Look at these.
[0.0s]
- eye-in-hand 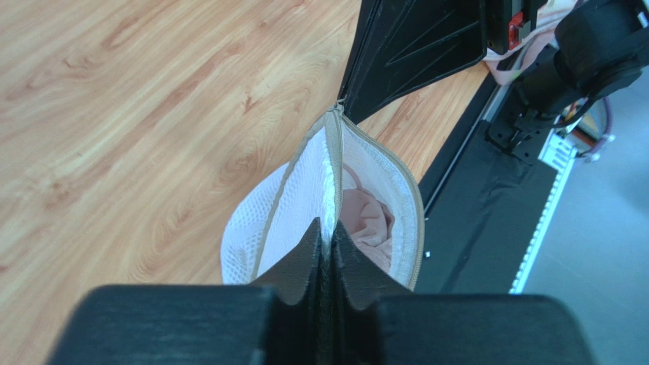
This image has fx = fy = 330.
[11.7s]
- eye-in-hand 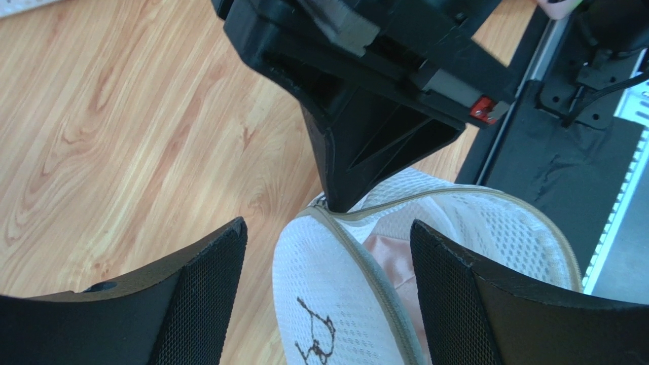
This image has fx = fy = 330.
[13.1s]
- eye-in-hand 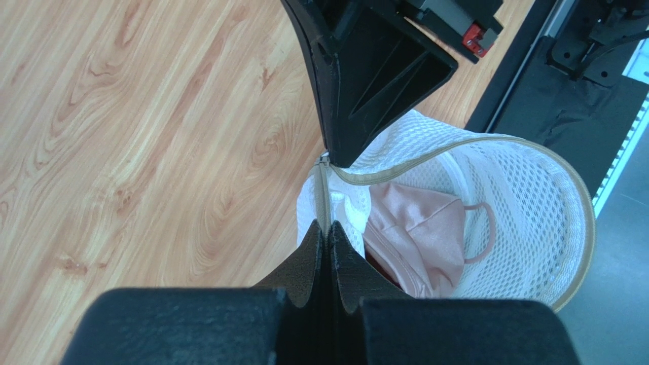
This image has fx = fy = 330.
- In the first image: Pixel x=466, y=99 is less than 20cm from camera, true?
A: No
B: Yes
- A
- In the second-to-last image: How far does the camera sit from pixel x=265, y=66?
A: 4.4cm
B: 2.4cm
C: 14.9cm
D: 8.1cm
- D
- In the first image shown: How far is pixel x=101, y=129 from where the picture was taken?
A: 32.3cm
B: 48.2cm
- A
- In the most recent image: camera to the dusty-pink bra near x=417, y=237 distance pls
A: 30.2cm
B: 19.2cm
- A
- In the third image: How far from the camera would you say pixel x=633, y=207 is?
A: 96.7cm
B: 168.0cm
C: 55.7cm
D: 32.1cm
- D
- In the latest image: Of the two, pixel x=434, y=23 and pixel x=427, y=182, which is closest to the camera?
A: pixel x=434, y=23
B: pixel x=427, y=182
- A
